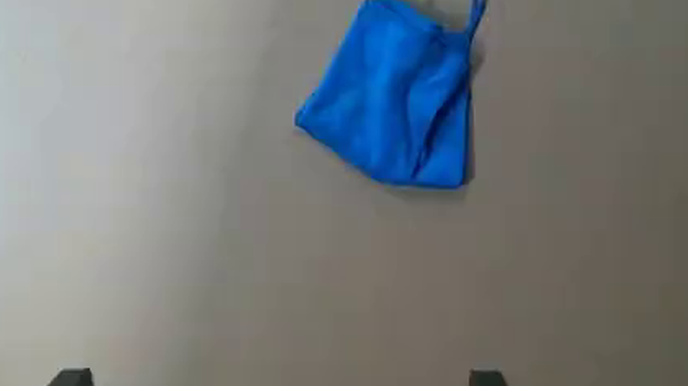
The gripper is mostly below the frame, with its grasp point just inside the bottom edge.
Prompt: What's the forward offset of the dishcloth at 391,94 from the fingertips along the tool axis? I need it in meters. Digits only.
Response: 0.422

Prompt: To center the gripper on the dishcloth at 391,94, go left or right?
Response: right

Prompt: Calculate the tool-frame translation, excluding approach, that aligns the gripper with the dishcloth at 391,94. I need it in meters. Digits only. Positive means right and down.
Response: (0.070, -0.061)

